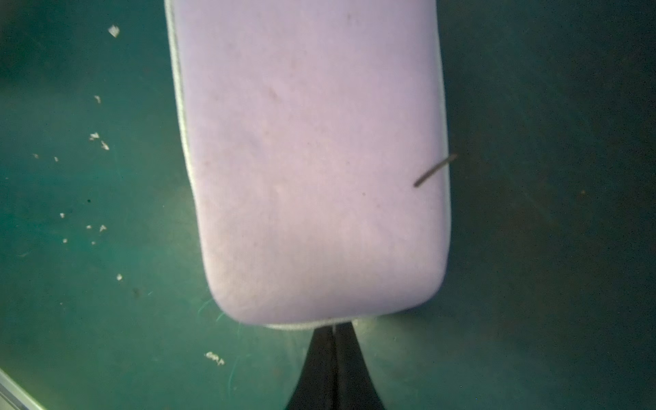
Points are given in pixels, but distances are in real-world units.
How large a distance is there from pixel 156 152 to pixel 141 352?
0.122 metres

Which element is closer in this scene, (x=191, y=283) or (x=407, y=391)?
(x=407, y=391)

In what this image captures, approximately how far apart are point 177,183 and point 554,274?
0.196 metres

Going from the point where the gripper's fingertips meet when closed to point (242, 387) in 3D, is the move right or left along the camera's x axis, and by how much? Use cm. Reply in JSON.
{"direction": "left", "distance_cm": 5.2}

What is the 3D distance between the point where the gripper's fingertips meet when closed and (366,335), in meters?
0.037

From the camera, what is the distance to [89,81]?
0.467 ft

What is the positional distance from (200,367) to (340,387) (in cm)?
12.8

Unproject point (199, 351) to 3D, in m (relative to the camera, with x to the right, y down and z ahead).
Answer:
(-0.079, 0.090, 0.142)

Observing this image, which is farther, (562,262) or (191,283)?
(191,283)

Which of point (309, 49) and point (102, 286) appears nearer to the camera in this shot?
point (309, 49)

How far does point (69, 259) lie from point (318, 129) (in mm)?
204

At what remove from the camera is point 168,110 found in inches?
5.24

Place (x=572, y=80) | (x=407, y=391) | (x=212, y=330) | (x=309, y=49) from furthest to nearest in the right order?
1. (x=212, y=330)
2. (x=407, y=391)
3. (x=572, y=80)
4. (x=309, y=49)

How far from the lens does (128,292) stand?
14.9 cm

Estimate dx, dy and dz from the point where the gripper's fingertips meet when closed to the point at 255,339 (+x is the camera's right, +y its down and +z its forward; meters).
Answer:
(-0.043, 0.028, 0.038)

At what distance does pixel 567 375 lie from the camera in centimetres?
10.4

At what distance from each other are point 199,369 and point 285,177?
5.79 inches

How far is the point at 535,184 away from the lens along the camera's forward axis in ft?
0.330

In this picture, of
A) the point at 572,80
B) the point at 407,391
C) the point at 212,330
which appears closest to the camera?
the point at 572,80

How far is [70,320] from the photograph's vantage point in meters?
0.161

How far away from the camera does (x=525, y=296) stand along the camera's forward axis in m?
0.105

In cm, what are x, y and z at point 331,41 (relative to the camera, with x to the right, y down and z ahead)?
(0.1, -4.2, 6.8)

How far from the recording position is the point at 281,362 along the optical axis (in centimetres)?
13.1

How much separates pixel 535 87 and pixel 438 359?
0.125 meters

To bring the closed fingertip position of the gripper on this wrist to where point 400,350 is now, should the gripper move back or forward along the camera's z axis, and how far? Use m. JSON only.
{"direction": "forward", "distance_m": 0.022}

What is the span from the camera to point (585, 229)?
0.098 m

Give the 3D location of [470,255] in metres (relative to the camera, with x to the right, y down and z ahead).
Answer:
(0.067, 0.027, 0.108)
